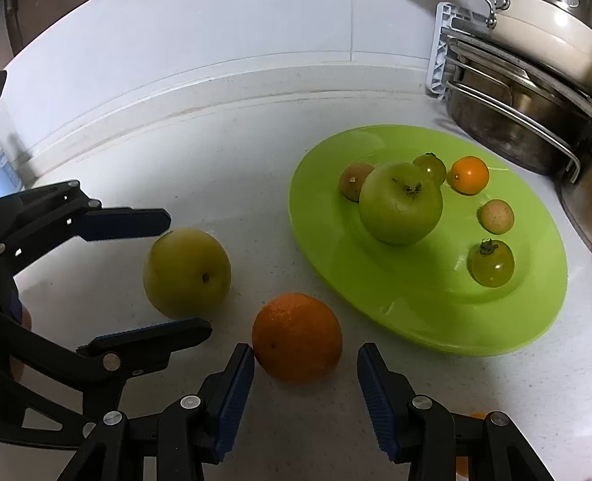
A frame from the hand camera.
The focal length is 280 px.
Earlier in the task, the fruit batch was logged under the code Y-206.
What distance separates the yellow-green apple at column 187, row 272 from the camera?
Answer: 118 millimeters
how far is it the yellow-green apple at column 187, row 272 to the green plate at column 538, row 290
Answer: 209 millimeters
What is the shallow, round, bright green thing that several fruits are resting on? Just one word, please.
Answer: Plate
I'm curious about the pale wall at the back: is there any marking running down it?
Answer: Yes, a thin vertical line runs down the pale wall.
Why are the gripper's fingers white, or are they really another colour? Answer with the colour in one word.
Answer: Black
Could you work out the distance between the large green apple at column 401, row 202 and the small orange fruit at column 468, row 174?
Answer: 98 millimeters
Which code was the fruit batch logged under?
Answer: Code Y-206
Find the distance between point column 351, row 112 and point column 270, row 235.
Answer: 217 millimeters
